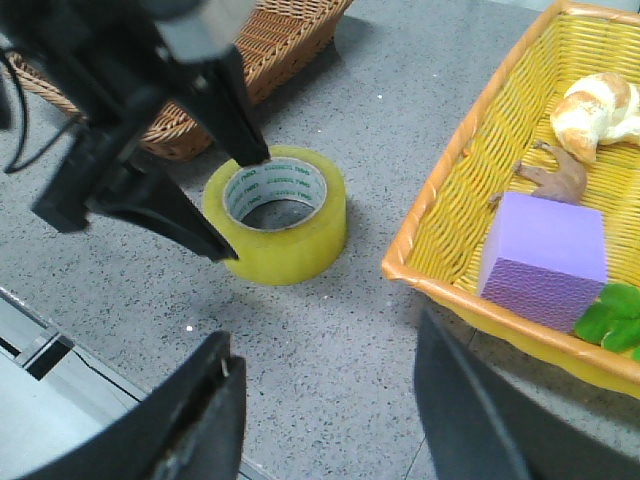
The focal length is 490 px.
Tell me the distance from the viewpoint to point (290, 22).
~0.627 m
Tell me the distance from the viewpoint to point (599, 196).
~0.410 m
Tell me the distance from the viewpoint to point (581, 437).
~0.069 m
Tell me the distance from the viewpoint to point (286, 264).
~0.361 m
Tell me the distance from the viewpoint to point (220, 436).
~0.096 m
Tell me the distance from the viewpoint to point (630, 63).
~0.477 m
